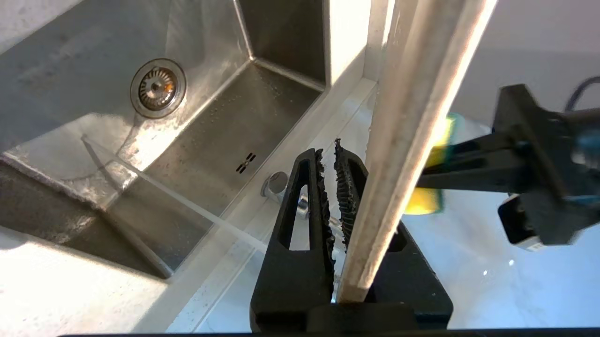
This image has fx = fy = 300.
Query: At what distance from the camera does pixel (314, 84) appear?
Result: 68.9 cm.
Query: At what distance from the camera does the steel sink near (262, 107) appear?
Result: 67.1 cm.
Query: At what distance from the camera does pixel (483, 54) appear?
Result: 59.4 cm.
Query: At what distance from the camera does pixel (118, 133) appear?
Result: 53.7 cm.
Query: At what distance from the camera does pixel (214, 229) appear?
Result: 55.3 cm.
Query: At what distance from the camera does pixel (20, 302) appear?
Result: 28.8 cm.
